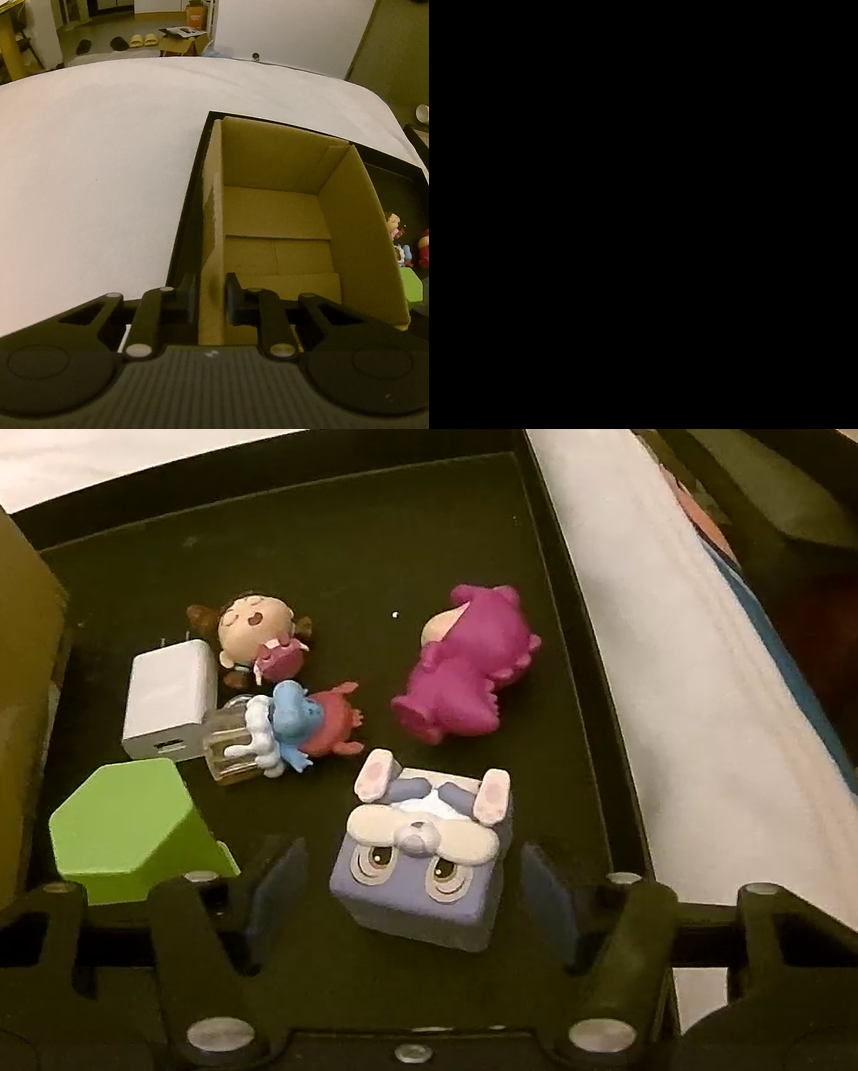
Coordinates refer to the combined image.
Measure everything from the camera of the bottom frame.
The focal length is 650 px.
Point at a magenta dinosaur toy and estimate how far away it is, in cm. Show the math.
Location: (470, 663)
Edge pixels: (425, 642), (507, 686)
Size in pixels = sqrt((507 - 425)^2 + (686 - 642)^2) = 93 px
Real size ≈ 3.3 cm
Distance from the camera = focal length * real size / size in pixels = 650 * 3.3 / 93 = 23.1 cm
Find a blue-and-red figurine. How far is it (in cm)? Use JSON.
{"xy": [309, 725], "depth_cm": 22.8}
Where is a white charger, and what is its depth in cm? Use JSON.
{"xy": [170, 698], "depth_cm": 24.3}
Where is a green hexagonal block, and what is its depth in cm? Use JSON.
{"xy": [131, 837], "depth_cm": 16.5}
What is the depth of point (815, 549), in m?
0.30
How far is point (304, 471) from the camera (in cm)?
34.8
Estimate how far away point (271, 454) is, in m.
0.34
